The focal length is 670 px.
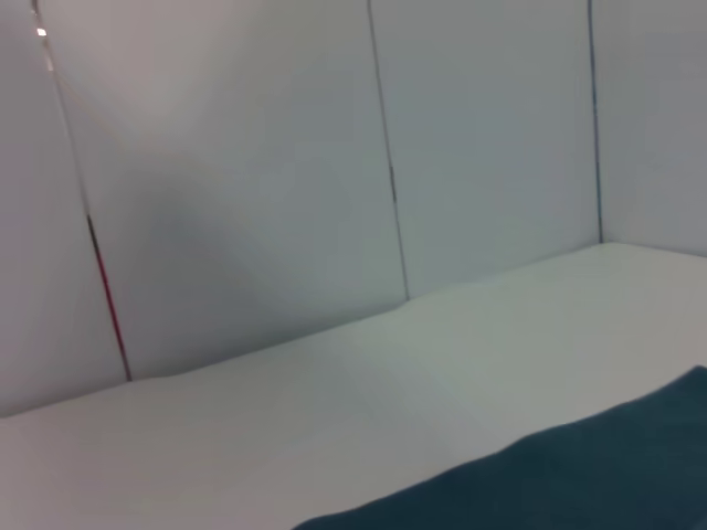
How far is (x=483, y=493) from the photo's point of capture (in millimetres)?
508

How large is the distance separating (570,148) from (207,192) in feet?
1.95

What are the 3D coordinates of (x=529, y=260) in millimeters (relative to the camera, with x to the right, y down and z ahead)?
(288, -16, 1063)

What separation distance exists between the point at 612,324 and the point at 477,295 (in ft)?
0.67

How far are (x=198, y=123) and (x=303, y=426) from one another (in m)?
0.38

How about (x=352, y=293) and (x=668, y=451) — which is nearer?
(x=668, y=451)

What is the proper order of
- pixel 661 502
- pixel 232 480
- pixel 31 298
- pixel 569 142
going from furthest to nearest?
1. pixel 569 142
2. pixel 31 298
3. pixel 232 480
4. pixel 661 502

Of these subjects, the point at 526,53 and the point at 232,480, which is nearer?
the point at 232,480

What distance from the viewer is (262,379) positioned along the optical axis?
2.527ft

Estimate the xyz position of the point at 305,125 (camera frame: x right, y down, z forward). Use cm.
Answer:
(-5.2, -18.5, 85.9)

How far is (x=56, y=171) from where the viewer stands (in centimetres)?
74.7

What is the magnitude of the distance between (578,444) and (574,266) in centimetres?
51.0

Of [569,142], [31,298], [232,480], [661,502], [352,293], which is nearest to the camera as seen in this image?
[661,502]

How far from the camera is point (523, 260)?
1.06 metres

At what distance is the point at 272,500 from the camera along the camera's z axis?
21.20 inches

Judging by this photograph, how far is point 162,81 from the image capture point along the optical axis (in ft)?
2.55

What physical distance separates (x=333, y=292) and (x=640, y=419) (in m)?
0.44

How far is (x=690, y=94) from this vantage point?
94.6 centimetres

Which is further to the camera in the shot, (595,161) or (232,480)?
(595,161)

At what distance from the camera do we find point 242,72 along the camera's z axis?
2.669 ft

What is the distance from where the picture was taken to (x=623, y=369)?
677 millimetres

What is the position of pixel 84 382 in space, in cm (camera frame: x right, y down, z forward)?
(-30.8, 13.3, 79.8)

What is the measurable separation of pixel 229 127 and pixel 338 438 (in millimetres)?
406
